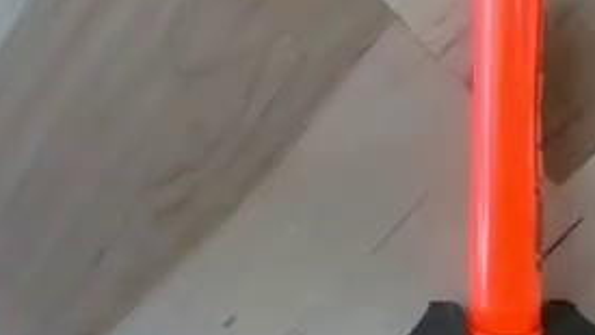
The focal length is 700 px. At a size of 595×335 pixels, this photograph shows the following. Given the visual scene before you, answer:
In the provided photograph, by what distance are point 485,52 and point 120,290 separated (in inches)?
2.28

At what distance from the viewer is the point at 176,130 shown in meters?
0.09

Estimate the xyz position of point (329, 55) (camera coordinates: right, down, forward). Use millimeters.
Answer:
(4, -14, 88)

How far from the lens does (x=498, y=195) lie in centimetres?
8.0

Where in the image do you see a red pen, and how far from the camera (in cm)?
(509, 83), 7.8 cm

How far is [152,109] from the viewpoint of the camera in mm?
95

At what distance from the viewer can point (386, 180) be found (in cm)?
8.8

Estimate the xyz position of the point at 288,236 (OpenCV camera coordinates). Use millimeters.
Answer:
(-1, 9, 93)

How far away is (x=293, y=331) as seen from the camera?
95 millimetres

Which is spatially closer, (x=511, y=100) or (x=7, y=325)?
(x=511, y=100)

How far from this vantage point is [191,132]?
94 mm

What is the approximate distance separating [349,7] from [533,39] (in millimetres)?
22

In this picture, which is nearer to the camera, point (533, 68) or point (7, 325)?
point (533, 68)

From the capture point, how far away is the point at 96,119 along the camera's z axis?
0.10 metres

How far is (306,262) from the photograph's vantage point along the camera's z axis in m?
0.09

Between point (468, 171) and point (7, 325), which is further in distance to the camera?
point (7, 325)

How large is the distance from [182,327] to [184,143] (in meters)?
0.03

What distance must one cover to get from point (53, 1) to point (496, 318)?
0.221 feet
